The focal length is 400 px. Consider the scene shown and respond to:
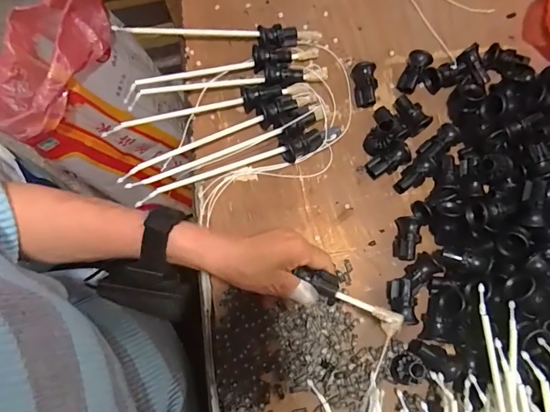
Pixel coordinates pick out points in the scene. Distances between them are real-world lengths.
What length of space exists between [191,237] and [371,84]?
0.289 m

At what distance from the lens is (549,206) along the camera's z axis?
423 millimetres

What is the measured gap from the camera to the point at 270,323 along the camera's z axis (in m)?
0.413

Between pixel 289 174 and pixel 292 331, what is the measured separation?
0.589 ft

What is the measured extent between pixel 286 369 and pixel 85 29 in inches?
23.76

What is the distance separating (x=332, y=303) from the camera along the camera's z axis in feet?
1.384

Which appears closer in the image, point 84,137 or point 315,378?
point 315,378

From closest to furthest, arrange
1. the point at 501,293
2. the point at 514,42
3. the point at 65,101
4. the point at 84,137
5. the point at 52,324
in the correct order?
the point at 52,324 < the point at 501,293 < the point at 514,42 < the point at 65,101 < the point at 84,137

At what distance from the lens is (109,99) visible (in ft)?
2.453

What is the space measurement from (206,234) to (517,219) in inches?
12.21

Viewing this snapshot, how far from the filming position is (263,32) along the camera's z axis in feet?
1.657

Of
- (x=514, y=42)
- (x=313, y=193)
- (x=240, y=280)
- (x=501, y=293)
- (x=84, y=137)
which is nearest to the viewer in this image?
(x=240, y=280)

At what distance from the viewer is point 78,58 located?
67.7 cm

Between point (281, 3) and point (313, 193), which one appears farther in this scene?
point (281, 3)

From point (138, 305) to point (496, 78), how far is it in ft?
1.615

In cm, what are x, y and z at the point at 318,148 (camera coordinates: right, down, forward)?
(5.1, -6.4, 47.3)

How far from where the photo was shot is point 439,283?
1.377 feet

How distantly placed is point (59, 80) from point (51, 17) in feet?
0.536

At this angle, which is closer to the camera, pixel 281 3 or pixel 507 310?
pixel 507 310

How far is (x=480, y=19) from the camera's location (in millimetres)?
537

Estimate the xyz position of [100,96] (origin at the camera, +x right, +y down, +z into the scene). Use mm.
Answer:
(-308, -189, 737)

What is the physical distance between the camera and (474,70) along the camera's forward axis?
49.3 cm

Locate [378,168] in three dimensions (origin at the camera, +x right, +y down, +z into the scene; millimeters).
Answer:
(118, -40, 460)
